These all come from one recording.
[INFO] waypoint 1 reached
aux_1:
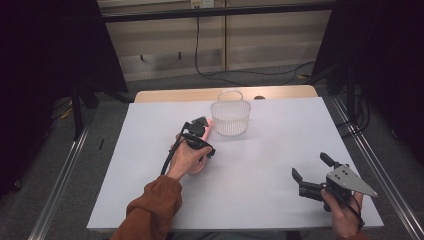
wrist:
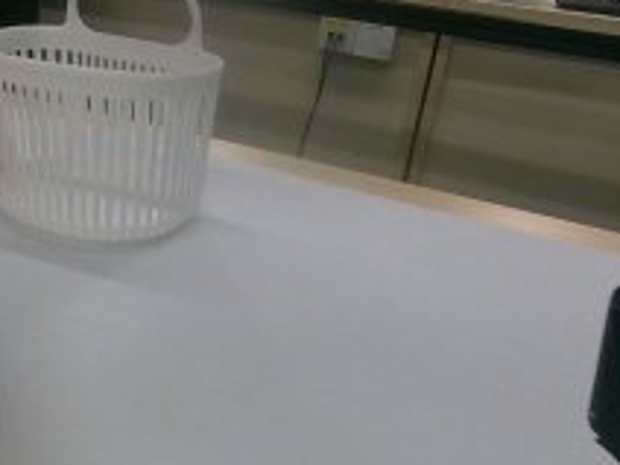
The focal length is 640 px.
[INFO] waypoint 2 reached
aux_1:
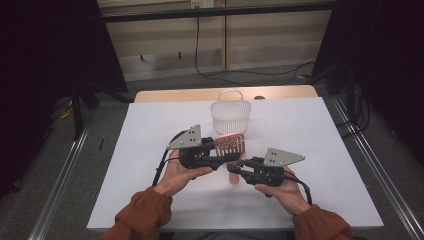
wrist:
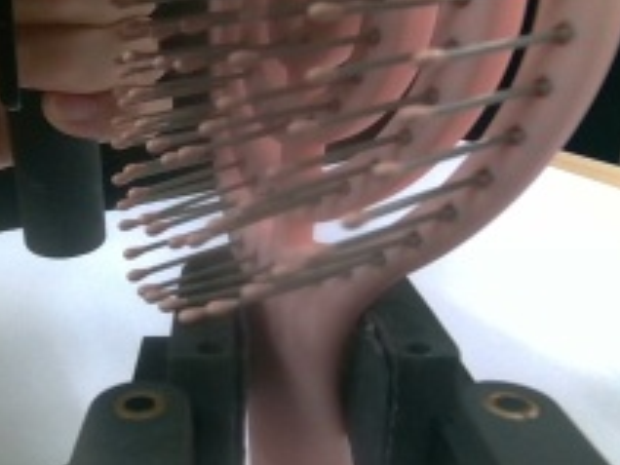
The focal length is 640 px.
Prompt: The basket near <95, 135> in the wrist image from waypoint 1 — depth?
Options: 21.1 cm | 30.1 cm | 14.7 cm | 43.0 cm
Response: 30.1 cm

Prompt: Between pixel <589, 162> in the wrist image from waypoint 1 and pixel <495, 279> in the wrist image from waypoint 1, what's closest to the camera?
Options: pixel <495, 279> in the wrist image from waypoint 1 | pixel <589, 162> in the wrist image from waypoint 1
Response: pixel <495, 279> in the wrist image from waypoint 1

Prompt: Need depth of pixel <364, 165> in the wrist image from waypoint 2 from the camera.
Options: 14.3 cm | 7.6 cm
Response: 7.6 cm

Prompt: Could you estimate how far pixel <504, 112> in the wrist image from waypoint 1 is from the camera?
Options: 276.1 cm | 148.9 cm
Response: 148.9 cm

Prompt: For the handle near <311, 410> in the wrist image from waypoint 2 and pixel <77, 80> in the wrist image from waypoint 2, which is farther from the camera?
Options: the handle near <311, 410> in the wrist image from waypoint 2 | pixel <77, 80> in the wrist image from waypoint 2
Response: pixel <77, 80> in the wrist image from waypoint 2

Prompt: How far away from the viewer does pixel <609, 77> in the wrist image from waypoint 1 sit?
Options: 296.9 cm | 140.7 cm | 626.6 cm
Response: 140.7 cm

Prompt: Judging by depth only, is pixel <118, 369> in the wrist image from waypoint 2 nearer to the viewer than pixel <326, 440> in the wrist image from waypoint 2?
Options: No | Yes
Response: No

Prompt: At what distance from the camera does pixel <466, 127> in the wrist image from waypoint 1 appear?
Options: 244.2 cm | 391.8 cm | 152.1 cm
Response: 152.1 cm

